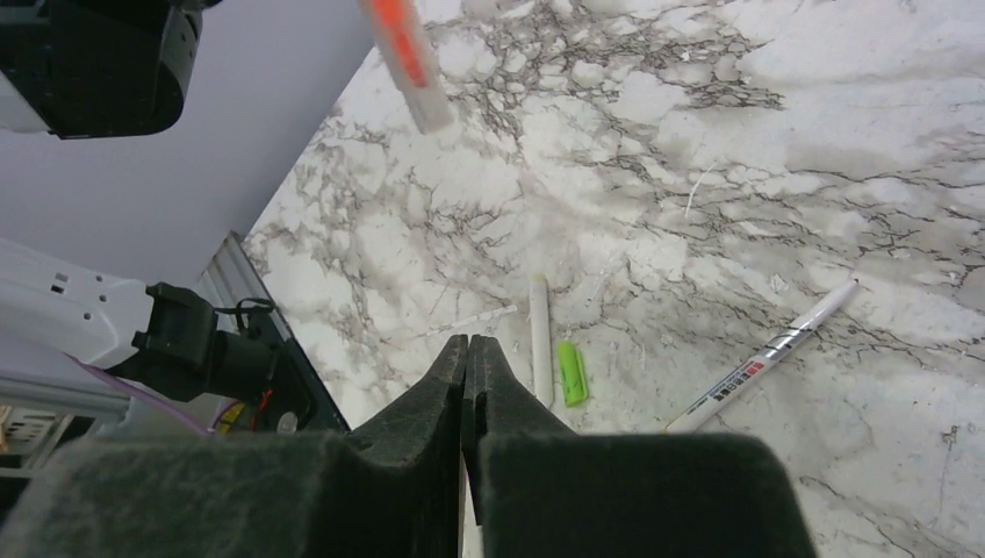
1. Where in the image do you see a whitish pen, and how far from the camera (in cm)?
(539,330), 35 cm
2. Give the pixel coordinates of a green cap.
(569,373)
